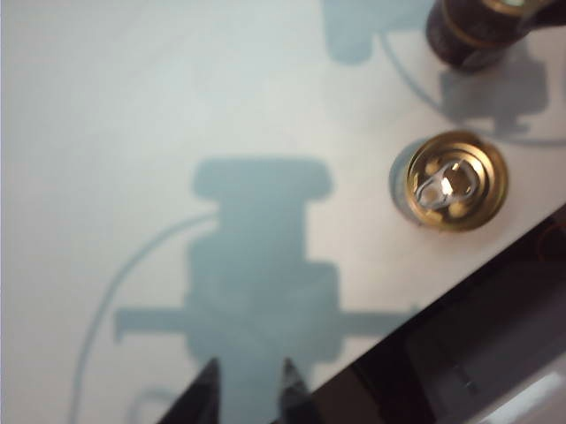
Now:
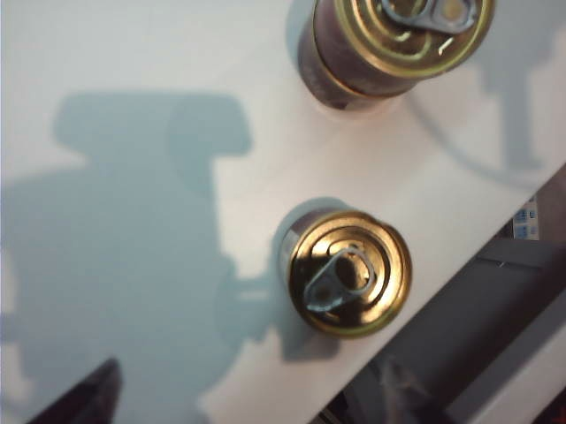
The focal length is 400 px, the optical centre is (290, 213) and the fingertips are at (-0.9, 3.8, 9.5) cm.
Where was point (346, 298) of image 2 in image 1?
[452, 199]
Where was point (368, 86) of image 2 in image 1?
[483, 31]
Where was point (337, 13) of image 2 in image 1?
out of view
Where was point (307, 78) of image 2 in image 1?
[433, 39]
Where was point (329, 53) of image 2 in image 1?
[455, 7]
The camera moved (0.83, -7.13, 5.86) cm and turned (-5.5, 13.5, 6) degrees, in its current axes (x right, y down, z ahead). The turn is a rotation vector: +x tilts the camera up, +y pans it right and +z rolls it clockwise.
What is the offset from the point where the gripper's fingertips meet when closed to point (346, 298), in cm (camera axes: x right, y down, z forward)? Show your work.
Match in image 1: (452, 199)
Lens distortion: small
Without the rotation = (452, 199) rotated by (5.5, -13.5, -6) degrees = (347, 151)
Disparity in y = 151 − 298 = -147 px
Pixels from centre = 151 − 213 = -62 px
Depth = (focal length × move down − pixels from centre × move ahead) ÷ disparity = (400 × (-7.13) − (-62) × 5.86) ÷ (-147) = (-2852 − (-363.32)) ÷ (-147) = -2488.68 ÷ (-147) = 16.9 cm
Right of the camera = (x − centre x) × depth ÷ focal length = (346 − 290) × 16.9 ÷ 400 = 2.4 cm
Down from the camera = (y − centre y) × depth ÷ focal length = (298 − 213) × 16.9 ÷ 400 = 3.6 cm
From the fingertips = (right, down, depth) − fingertips = (2.4, 3.6, 16.9) − (-0.9, 3.8, 9.5) = (3.3, -0.2, 7.4) cm
Between the fingers? no
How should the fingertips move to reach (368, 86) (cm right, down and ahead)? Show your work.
Match in image 1: (483, 31)
Lens distortion: small
Without the rotation = (483, 31) rotated by (5.5, -13.5, -6) degrees = (363, -16)
Disparity in y = -16 − 86 = -102 px
Pixels from centre = -16 − 213 = -229 px
Depth = (focal length × move down − pixels from centre × move ahead) ÷ disparity = (400 × (-7.13) − (-229) × 5.86) ÷ (-102) = (-2852 − (-1341.94)) ÷ (-102) = -1510.06 ÷ (-102) = 14.8 cm
Right of the camera = (x − centre x) × depth ÷ focal length = (368 − 290) × 14.8 ÷ 400 = 2.9 cm
Down from the camera = (y − centre y) × depth ÷ focal length = (86 − 213) × 14.8 ÷ 400 = -4.7 cm
From the fingertips = (right, down, depth) − fingertips = (2.9, -4.7, 14.8) − (-0.9, 3.8, 9.5) = (3.8, -8.5, 5.3) cm
Between the fingers? no
